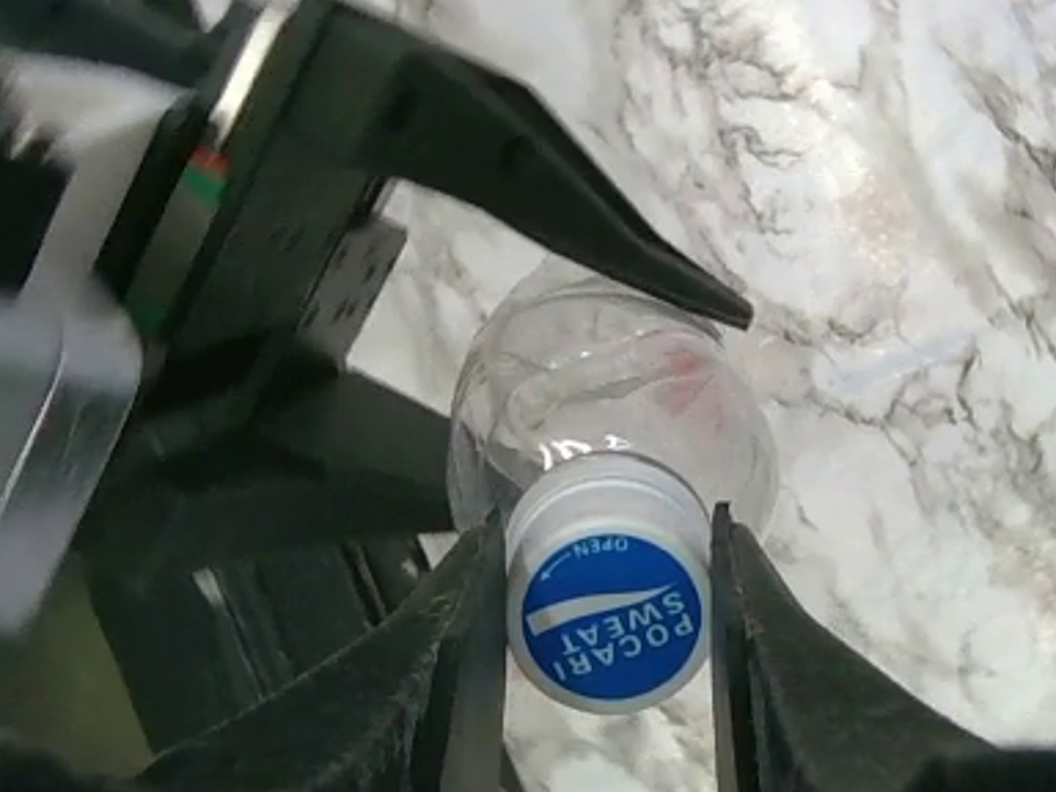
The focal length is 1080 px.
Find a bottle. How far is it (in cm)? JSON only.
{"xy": [609, 424], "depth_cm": 18.4}
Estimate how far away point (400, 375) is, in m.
0.477
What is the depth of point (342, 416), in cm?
22.9
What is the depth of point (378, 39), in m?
0.155
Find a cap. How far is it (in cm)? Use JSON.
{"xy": [609, 534], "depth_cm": 13.2}
